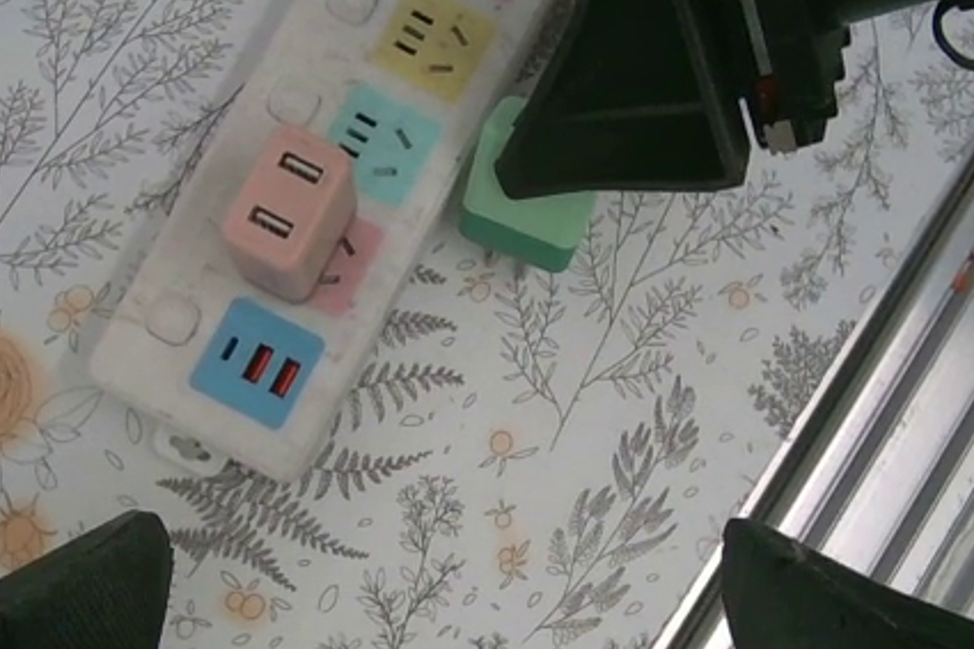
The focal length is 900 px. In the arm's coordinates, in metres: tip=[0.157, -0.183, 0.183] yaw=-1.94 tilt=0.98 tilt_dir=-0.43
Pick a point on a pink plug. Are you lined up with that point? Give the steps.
Pink plug: at (292, 212)
Spot straight below the gripper: (408, 524)
Error right in the picture ≈ -0.035 m
Error up in the picture ≈ 0.088 m
Picture right, in the arm's axes = (cos(yaw), sin(yaw)) = (cos(-1.94), sin(-1.94)) = (-0.361, -0.933)
Picture up, in the arm's axes = (-sin(yaw), cos(yaw)) = (0.933, -0.361)
Move = error right × picture right + error up × picture up = -0.035 × (-0.361, -0.933) + 0.088 × (0.933, -0.361) = (0.095, 0.001) m
Target = tip + move = (0.157, -0.183) + (0.095, 0.001) = (0.252, -0.182) m
Distance to move = √(0.095² + 0.001²) = 0.095 m
Lined up (within 0.02 m)? 0.095 ≥ 0.02, so no
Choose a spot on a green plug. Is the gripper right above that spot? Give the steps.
Green plug: at (537, 230)
Spot straight below the gripper: (408, 524)
Error right in the picture ≈ 0.042 m
Error up in the picture ≈ 0.098 m
Picture right, in the arm's axes = (cos(yaw), sin(yaw)) = (cos(-1.94), sin(-1.94)) = (-0.361, -0.933)
Picture up, in the arm's axes = (-sin(yaw), cos(yaw)) = (0.933, -0.361)
Move = error right × picture right + error up × picture up = 0.042 × (-0.361, -0.933) + 0.098 × (0.933, -0.361) = (0.076, -0.075) m
Target = tip + move = (0.157, -0.183) + (0.076, -0.075) = (0.233, -0.258) m
Distance to move = √(0.076² + (-0.075)²) = 0.107 m
Lined up (within 0.02 m)? 0.107 ≥ 0.02, so no
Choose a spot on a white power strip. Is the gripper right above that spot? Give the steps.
White power strip: at (413, 19)
Spot straight below the gripper: (408, 524)
Error right in the picture ≈ 0.001 m
Error up in the picture ≈ 0.173 m
Picture right, in the arm's axes = (cos(yaw), sin(yaw)) = (cos(-1.94), sin(-1.94)) = (-0.361, -0.933)
Picture up, in the arm's axes = (-sin(yaw), cos(yaw)) = (0.933, -0.361)
Move = error right × picture right + error up × picture up = 0.001 × (-0.361, -0.933) + 0.173 × (0.933, -0.361) = (0.161, -0.063) m
Target = tip + move = (0.157, -0.183) + (0.161, -0.063) = (0.318, -0.246) m
Distance to move = √(0.161² + (-0.063)²) = 0.173 m
Lined up (within 0.02 m)? 0.173 ≥ 0.02, so no
